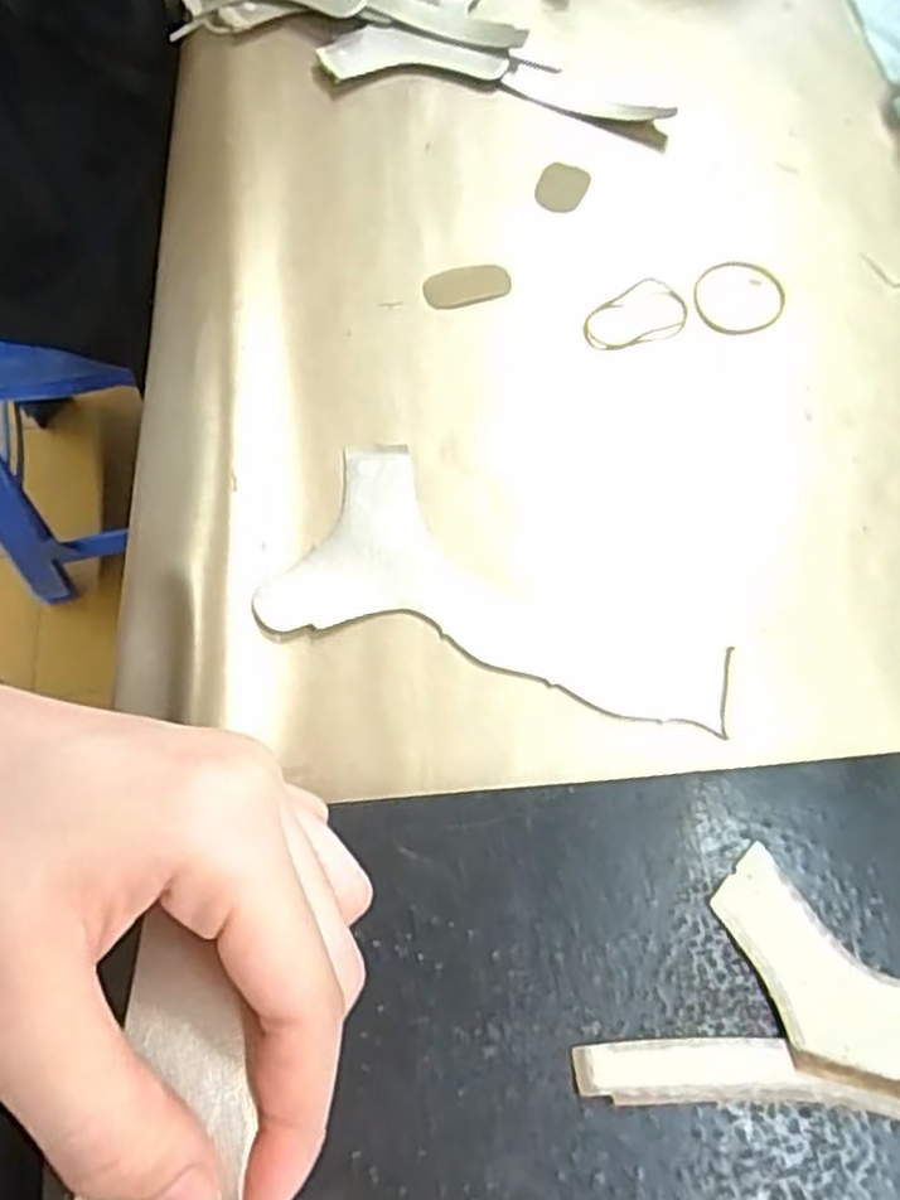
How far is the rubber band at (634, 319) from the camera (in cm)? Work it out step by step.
Endpoints: (589, 346), (680, 295)
True size ≈ 4.9 cm
Size in the image = sqrt((680 - 589)^2 + (346 - 295)^2) = 104 px
Focal length ≈ 850 px
Depth = focal length * true size / size in the image = 850 * 4.9 / 104 = 40.0 cm
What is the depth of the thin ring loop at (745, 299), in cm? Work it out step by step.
Endpoints: (692, 299), (786, 299)
True size ≈ 4.5 cm
Size in the image = 786 - 692 = 94 px
Depth = focal length * true size / size in the image = 850 * 4.5 / 94 = 40.7 cm
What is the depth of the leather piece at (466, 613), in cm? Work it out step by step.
Endpoints: (255, 591), (725, 706)
True size ≈ 19.9 cm
Size in the image = sqrt((725 - 255)^2 + (706 - 591)^2) = 484 px
Depth = focal length * true size / size in the image = 850 * 19.9 / 484 = 34.9 cm
